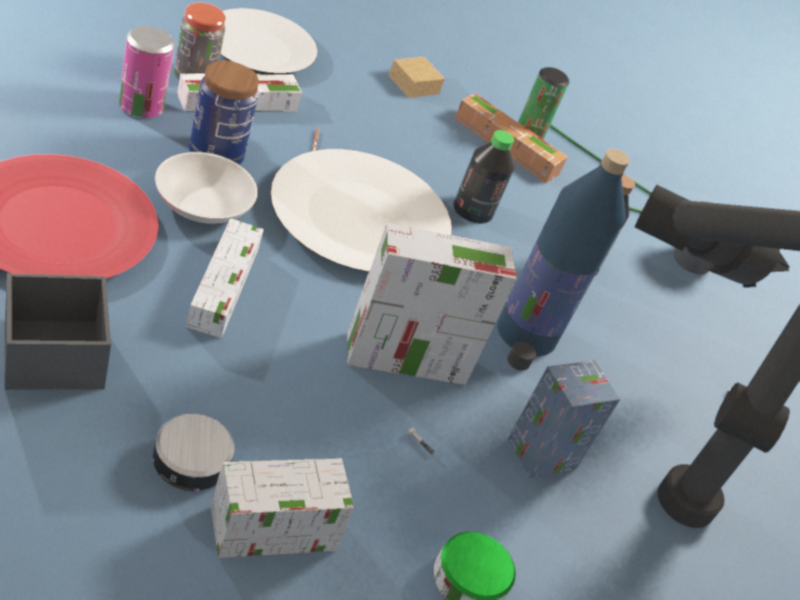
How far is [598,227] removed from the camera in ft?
4.348

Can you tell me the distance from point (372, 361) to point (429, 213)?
335mm

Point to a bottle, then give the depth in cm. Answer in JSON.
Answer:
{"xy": [485, 179], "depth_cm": 160.2}

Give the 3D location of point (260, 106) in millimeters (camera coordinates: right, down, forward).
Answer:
(-218, -302, 1700)

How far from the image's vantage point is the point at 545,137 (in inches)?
74.38

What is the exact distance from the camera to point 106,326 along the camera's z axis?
1.206m

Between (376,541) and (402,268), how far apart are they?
12.19 inches

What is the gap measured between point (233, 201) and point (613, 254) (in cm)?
59.6

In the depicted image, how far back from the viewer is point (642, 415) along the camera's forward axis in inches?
57.37

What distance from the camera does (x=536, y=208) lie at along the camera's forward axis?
173.0 cm

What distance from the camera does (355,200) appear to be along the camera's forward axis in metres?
1.609

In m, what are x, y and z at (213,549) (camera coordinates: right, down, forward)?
(-0.194, 0.259, 1.132)

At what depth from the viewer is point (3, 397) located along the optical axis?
119.4 cm

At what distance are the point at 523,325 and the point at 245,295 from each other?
1.209 feet

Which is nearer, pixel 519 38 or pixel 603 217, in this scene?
pixel 603 217

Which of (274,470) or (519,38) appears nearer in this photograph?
(274,470)

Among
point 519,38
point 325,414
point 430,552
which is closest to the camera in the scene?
point 430,552

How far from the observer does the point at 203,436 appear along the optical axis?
46.74 inches
